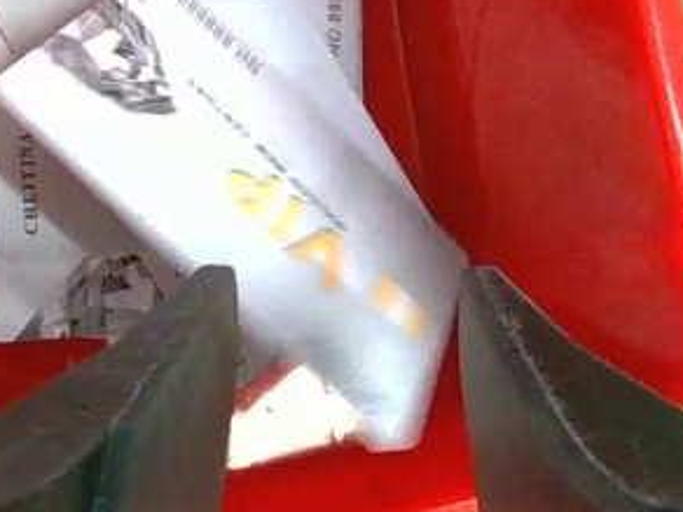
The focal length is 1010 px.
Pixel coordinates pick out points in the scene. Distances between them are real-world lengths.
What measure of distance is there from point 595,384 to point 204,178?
3.40 inches

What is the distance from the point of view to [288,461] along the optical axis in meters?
0.175

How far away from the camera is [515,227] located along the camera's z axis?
187 mm

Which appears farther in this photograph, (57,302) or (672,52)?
(57,302)

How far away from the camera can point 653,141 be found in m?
0.152

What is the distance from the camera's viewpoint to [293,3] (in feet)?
0.629

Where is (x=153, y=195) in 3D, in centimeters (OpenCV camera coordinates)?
(-3.0, -1.0, 16.1)

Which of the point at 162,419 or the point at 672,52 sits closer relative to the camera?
the point at 162,419

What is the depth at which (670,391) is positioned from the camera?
0.518 ft

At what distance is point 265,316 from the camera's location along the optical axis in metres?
0.168

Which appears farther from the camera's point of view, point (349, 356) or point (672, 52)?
point (349, 356)

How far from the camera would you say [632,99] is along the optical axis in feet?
0.508

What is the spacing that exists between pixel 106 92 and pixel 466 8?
73 mm

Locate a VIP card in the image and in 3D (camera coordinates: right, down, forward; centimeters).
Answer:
(237, 139), at (-1.8, -2.0, 17.1)

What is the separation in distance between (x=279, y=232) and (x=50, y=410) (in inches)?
3.23

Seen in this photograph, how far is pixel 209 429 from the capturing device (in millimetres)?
115

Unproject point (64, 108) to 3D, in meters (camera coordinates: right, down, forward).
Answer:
(-0.043, -0.023, 0.154)
